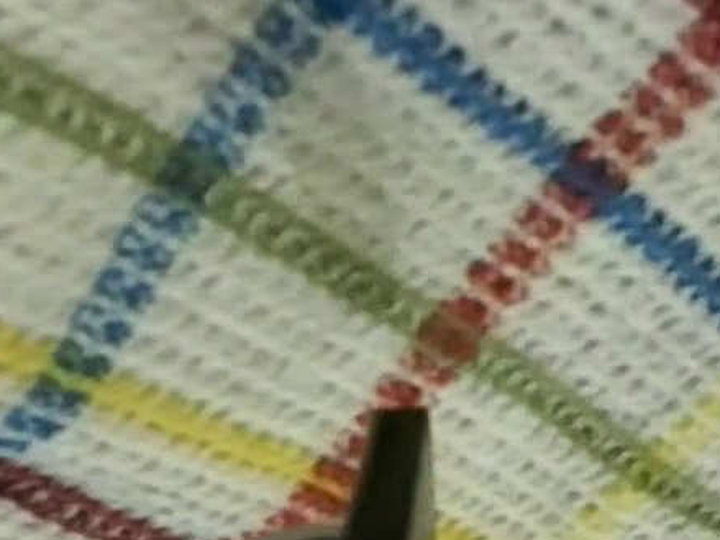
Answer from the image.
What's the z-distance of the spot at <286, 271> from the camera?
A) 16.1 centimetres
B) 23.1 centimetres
A)

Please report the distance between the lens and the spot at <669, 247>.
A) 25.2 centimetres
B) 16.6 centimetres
B)

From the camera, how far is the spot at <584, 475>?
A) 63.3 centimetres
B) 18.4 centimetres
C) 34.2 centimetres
B)

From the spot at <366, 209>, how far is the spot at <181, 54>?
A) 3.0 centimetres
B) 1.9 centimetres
A)

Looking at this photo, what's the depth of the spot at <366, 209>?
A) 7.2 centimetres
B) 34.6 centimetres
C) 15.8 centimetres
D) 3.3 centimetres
C)

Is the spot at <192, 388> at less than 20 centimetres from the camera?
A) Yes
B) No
A)

